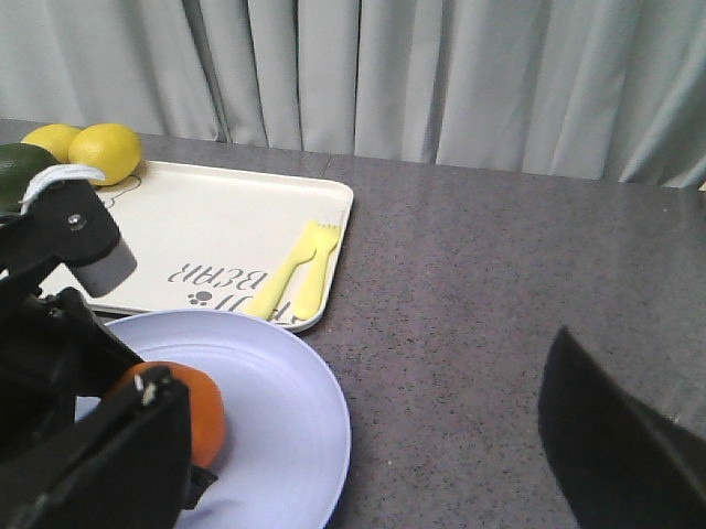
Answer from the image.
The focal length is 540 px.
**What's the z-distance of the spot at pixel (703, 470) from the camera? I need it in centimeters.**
It's 7 cm away.

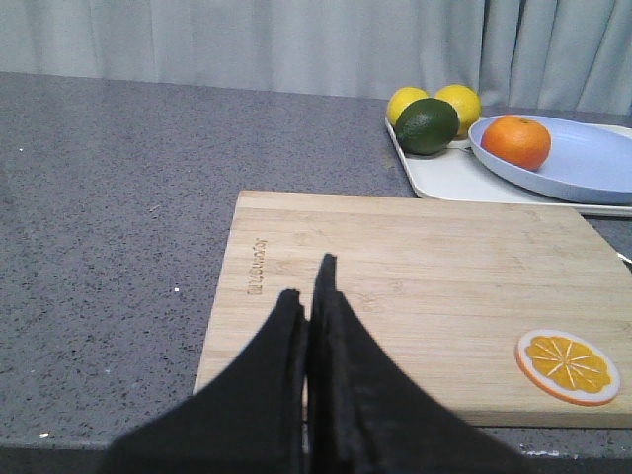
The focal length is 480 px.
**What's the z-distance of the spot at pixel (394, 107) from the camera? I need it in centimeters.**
It's 65 cm away.

